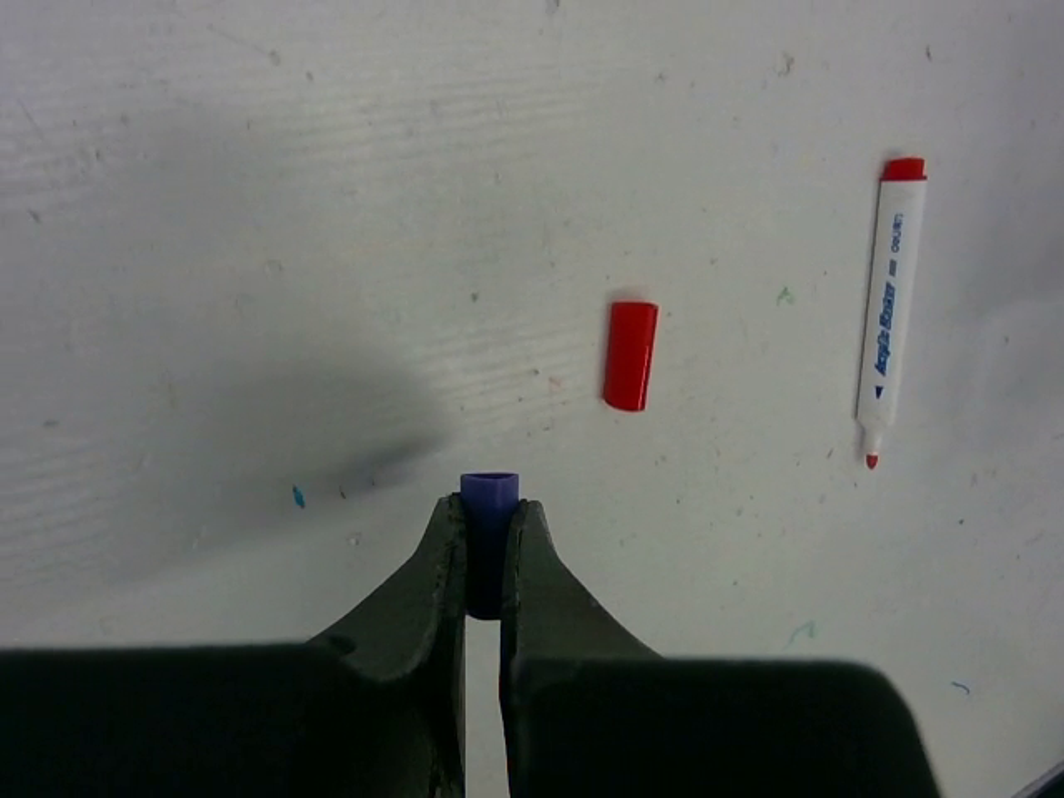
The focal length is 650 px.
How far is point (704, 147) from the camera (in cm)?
18.1
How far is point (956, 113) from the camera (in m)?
0.219
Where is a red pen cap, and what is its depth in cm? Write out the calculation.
Pixel: (634, 320)
Opposite edges: (625, 409), (635, 301)
Apparent size = √((635 - 625)² + (409 - 301)²) = 108 px
Physical size ≈ 3.1 cm
Depth = focal length × physical size / apparent size = 650 × 3.1 / 108 = 18.7 cm
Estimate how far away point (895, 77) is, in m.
0.202
